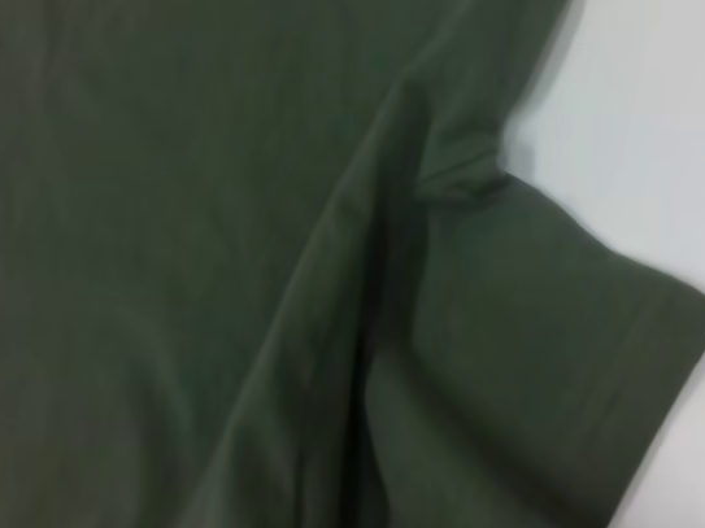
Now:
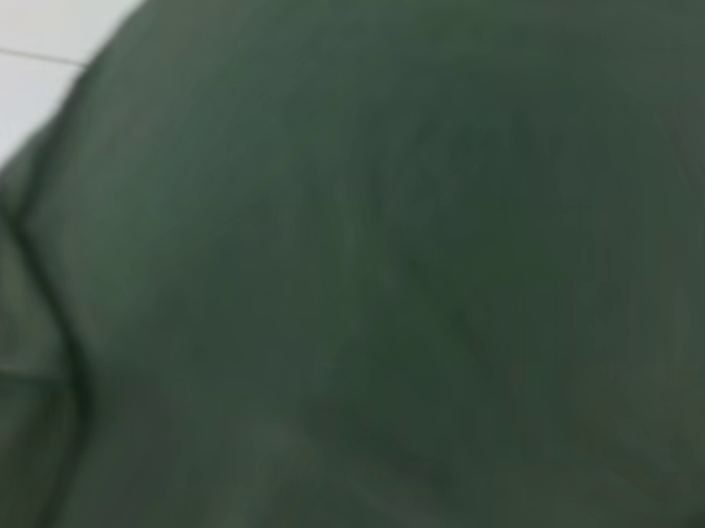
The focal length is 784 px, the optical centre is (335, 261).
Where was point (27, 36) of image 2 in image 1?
out of view
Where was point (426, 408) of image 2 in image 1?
[111, 205]
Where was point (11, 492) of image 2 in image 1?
out of view
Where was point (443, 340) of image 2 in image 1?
[121, 138]
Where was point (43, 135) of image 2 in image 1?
out of view
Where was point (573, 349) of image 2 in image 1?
[239, 106]
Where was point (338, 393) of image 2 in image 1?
[27, 221]
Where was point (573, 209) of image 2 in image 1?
out of view
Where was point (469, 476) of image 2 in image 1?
[157, 254]
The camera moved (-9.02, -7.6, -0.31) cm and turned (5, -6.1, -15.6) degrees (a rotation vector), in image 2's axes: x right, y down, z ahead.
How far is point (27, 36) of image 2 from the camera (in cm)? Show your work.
Match in image 1: out of view, so can't triangulate
Depth by eye ≈ 64.3 cm
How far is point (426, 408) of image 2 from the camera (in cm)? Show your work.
Match in image 1: (111, 205)
Lens distortion: small
With the camera's turn undone = (111, 205) rotated by (-5, 6.1, 15.6) degrees = (212, 228)
Disparity in x = 212 − 426 = -214 px
Pixels from centre = 212 − 335 = -123 px
Depth = (focal length × move right − pixels from centre × move ahead) / disparity = (784 × (-9.02) − (-123) × (-0.31)) / (-214) = (-7071.68 − 38.13) / (-214) = -7109.81 / (-214) = 33.2 cm
